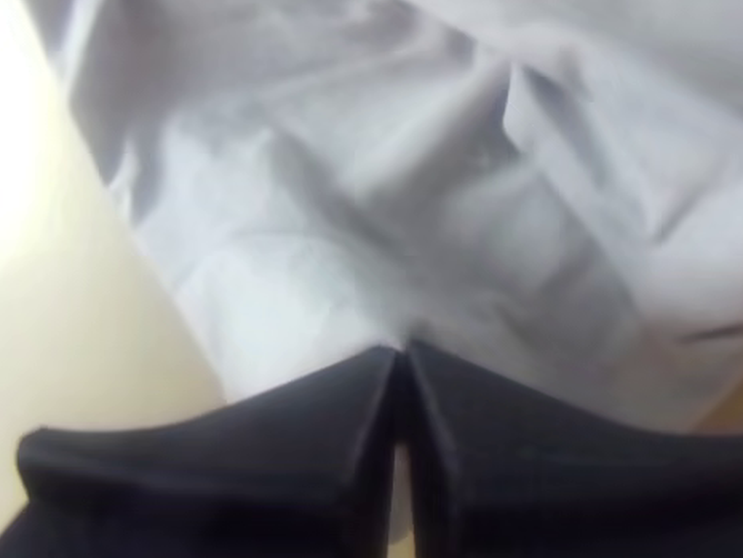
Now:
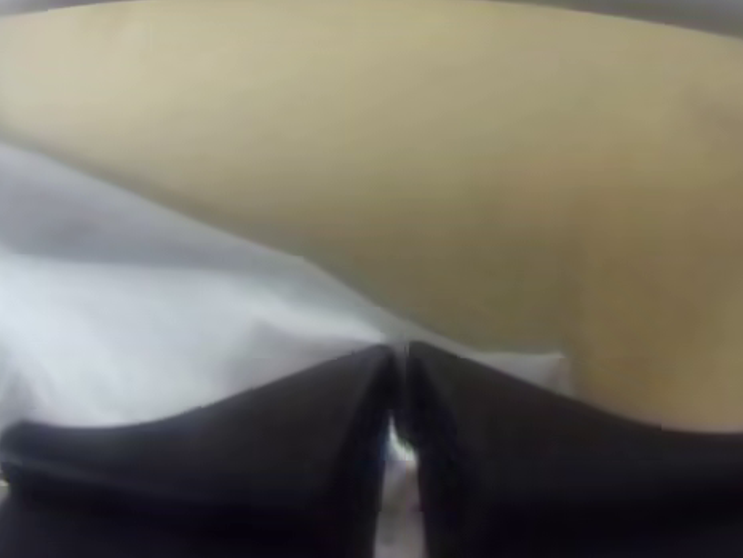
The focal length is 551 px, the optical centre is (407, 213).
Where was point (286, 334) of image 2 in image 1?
out of view
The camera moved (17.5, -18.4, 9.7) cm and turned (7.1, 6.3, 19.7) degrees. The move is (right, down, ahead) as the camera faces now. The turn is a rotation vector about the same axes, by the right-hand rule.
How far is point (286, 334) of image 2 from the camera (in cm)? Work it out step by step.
In image 1: out of view, so can't triangulate
Depth by eye ≈ 17.0 cm
